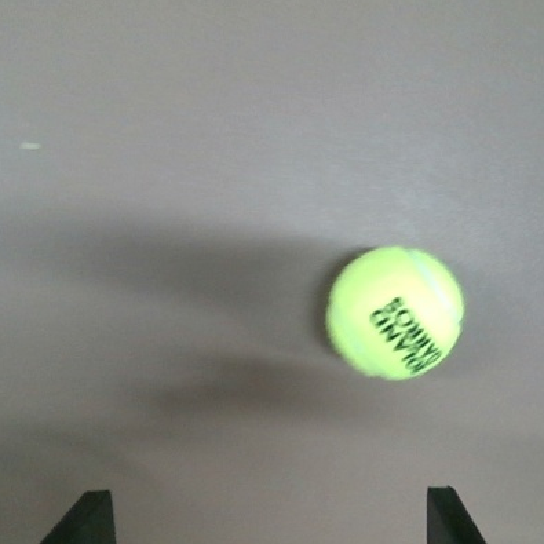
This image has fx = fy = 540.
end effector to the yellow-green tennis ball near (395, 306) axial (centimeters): 9
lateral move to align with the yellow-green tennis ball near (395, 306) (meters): 0.05 right
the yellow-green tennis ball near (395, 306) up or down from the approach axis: up
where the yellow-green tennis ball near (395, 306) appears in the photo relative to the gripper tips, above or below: above
